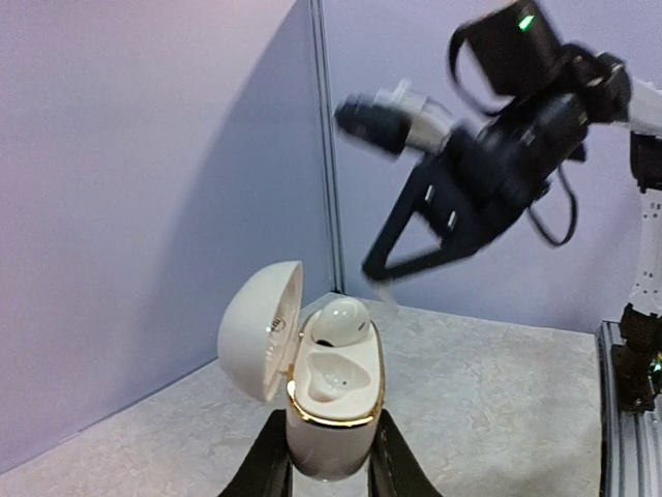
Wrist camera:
Set the gripper width for the earbud: how wide is it? Tell me briefly.
Answer:
Around 13mm, I'd say.
